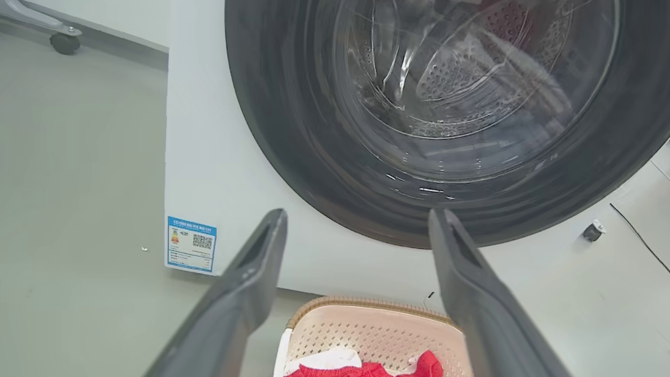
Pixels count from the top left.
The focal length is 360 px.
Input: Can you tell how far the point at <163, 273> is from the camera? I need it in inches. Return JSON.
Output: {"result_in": 24.0}
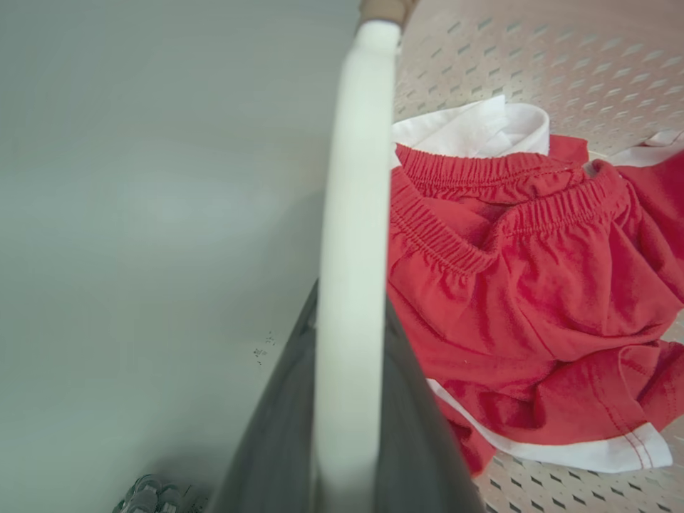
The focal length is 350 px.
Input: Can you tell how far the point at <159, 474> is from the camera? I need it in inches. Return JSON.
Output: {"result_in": 7.8}
